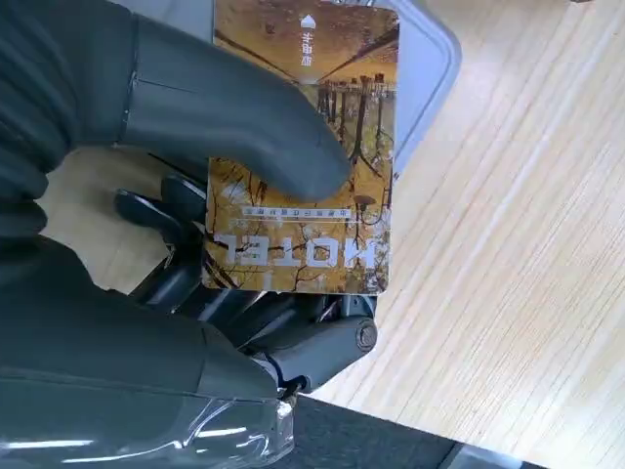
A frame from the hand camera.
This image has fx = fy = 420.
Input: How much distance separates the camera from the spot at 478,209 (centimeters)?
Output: 18.3
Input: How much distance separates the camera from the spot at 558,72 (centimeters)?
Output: 17.1
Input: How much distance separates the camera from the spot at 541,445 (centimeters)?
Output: 24.4
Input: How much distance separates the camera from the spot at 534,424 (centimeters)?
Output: 23.7
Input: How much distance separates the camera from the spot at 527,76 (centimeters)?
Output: 16.8
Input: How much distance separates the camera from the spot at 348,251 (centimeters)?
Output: 11.7
